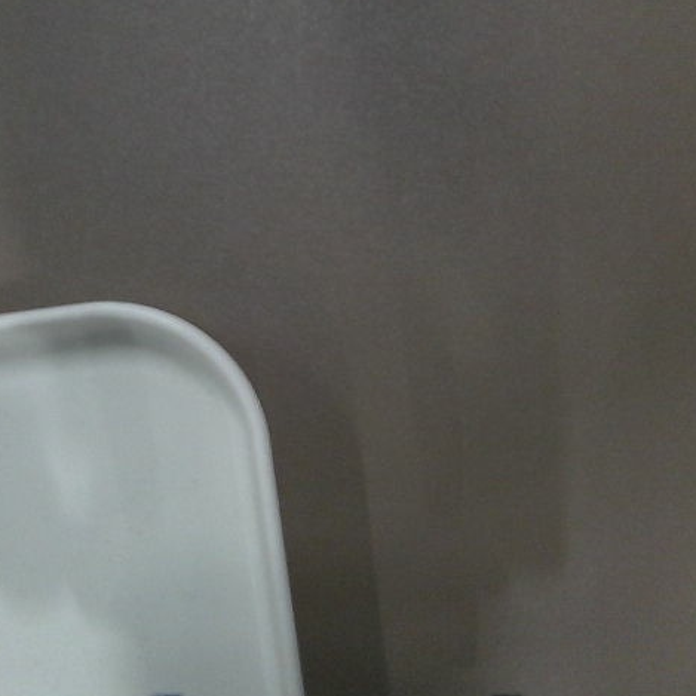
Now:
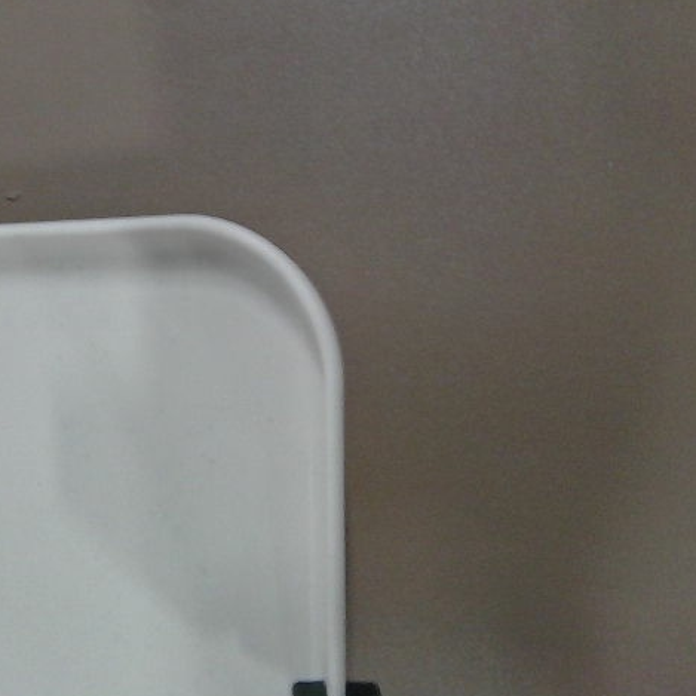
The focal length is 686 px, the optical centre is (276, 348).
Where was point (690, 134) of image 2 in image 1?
[443, 124]
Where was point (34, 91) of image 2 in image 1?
out of view
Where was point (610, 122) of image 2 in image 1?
[353, 110]
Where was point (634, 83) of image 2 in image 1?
[377, 64]
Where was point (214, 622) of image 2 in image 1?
out of view
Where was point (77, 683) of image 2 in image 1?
out of view
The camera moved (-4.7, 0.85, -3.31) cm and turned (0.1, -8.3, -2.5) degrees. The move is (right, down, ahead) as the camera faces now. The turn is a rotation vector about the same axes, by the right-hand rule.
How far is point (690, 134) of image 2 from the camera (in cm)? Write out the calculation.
In image 1: (443, 124)
Lens distortion: small
Corrected for the turn = (443, 124) rotated by (-0.1, 8.3, 2.5) degrees = (563, 125)
Disparity in x = 563 - 690 = -127 px
Pixels from centre = 563 - 276 = 287 px
Depth = (focal length · move right - pixels from centre · move ahead) / disparity = (686 · (-4.7) - 287 · (-3.31)) / (-127) = (-3224.2 - (-949.97)) / (-127) = -2274.23 / (-127) = 17.9 cm
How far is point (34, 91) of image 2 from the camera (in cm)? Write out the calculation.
In image 1: out of view, so can't triangulate
Estimated depth ≈ 20.7 cm
